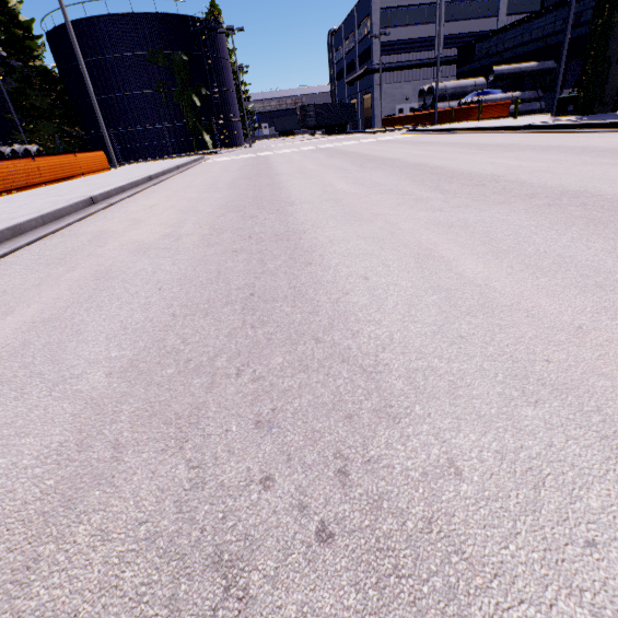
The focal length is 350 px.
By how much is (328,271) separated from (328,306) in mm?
667

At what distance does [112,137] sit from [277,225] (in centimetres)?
3819

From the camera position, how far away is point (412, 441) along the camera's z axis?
4.48ft

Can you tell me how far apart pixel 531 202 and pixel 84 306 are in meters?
5.04

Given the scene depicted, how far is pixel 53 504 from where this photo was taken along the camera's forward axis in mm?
1299

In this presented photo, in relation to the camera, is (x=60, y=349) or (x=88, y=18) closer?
(x=60, y=349)

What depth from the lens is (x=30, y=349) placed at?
7.85ft

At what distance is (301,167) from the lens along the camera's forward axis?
11713mm

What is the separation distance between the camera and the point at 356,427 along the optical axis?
146 cm

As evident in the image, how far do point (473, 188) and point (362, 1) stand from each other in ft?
176

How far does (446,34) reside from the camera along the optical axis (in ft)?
141

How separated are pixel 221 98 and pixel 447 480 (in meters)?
46.0

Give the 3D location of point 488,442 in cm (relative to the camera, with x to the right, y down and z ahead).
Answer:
(68, 50, 132)

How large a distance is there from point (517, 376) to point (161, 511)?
158 centimetres

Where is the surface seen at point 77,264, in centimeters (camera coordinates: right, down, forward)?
(-276, -54, 417)

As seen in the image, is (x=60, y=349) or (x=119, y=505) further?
(x=60, y=349)

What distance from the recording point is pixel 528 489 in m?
1.15

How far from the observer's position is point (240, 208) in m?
6.26

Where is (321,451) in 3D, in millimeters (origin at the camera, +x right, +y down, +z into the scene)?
(47, 555, 1374)

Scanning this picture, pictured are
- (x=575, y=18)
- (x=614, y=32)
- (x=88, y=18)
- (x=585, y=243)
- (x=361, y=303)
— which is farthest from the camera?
(x=88, y=18)

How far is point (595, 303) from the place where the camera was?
2101 mm

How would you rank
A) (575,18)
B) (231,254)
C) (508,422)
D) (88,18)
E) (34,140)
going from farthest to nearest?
(34,140)
(88,18)
(575,18)
(231,254)
(508,422)
